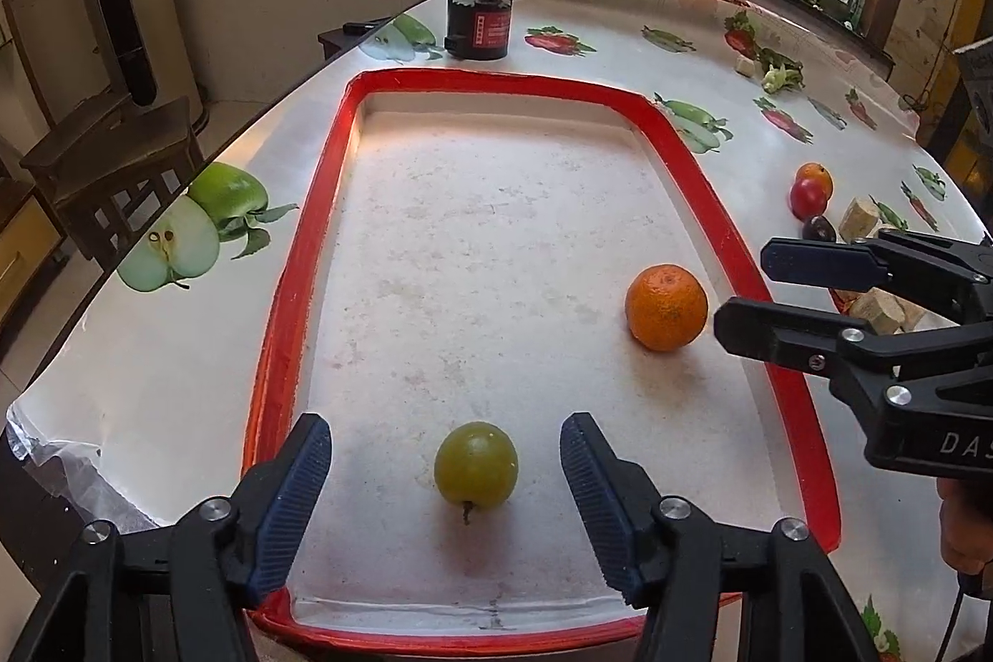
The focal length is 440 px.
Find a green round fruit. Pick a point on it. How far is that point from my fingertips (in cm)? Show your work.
Where the fingertips would meet: pixel (443, 421), depth ≈ 13.1 cm
Green round fruit: pixel (476, 465), depth ≈ 12.0 cm
Forward = object depth - fingertip depth = 12.0 - 13.1 = -1.1 cm
Right of the fingertips ≈ 0.9 cm
Down from the fingertips ≈ 1.0 cm
Straight-line distance = √(forward² + right² + down²) = √((-1.1)² + 0.9² + 1.0²) = 1.7 cm
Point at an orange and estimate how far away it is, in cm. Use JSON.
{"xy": [665, 308], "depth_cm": 15.6}
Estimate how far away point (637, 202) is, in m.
0.23
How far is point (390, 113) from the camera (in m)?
0.28
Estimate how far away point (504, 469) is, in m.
0.12
